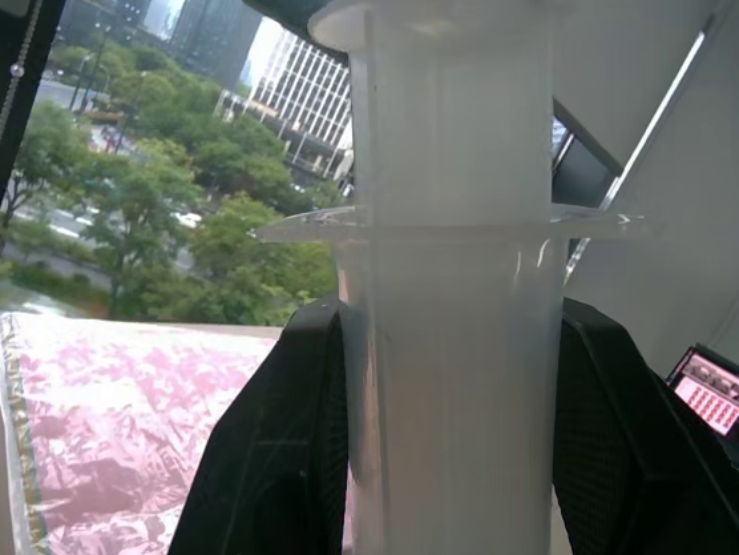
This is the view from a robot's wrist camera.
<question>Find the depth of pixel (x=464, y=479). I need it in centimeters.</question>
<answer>It's 8.3 cm away.</answer>
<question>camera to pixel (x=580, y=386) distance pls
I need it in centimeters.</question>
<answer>Roughly 7.5 cm from the viewpoint.</answer>
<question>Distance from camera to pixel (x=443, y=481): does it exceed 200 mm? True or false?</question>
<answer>False</answer>
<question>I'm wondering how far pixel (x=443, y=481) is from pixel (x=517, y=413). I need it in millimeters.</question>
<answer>The distance is about 16 mm.</answer>
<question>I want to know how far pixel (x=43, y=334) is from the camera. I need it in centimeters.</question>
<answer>I'd say 46.3 cm.</answer>
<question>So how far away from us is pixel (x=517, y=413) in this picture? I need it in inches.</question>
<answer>3.1 in or so.</answer>
